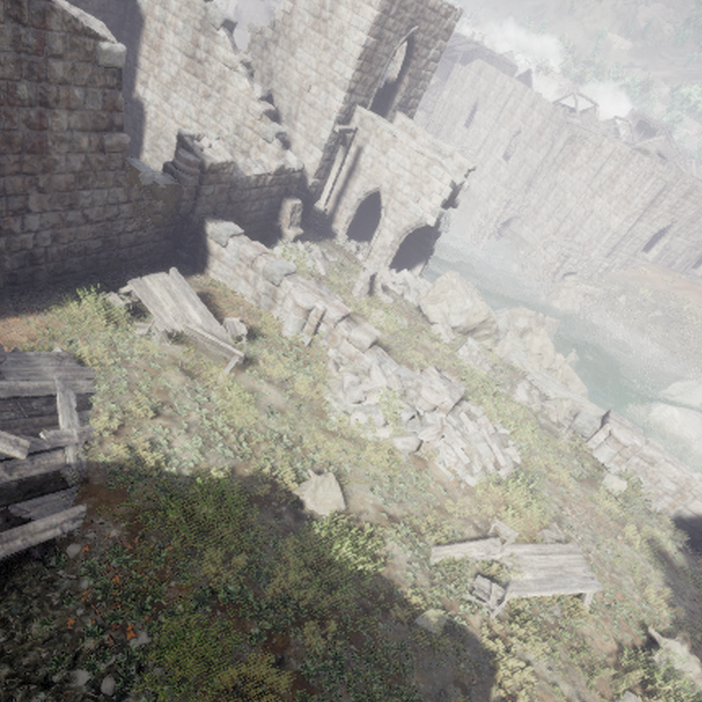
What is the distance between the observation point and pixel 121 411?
35.5 feet

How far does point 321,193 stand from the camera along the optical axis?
87.4 ft

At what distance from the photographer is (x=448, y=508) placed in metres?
12.2

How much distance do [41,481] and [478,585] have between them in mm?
8575

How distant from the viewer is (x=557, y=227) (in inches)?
1867

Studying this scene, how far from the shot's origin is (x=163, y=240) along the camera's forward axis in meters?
16.8

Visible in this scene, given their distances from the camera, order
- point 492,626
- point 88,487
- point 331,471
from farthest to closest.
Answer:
1. point 331,471
2. point 492,626
3. point 88,487

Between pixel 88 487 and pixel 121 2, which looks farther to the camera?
pixel 121 2

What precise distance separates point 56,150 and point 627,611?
54.6 ft

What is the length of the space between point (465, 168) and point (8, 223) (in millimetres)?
19626

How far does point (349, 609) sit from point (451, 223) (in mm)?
45180

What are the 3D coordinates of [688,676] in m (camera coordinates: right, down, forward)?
(6.81, 6.64, 10.33)

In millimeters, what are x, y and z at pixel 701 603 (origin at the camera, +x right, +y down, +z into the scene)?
(8691, 6351, 12960)

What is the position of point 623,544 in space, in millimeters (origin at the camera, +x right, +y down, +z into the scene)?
(7135, 5179, 13762)

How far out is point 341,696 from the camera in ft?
24.9

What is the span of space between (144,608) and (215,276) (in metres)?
11.9

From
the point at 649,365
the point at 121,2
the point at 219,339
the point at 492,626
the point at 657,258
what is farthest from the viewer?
the point at 657,258

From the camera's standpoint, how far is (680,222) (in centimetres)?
4502

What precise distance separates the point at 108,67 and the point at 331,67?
539 inches

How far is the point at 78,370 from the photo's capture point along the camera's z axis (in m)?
11.2

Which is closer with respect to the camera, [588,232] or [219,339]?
[219,339]

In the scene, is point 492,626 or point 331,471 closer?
point 492,626

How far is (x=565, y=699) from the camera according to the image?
30.0ft
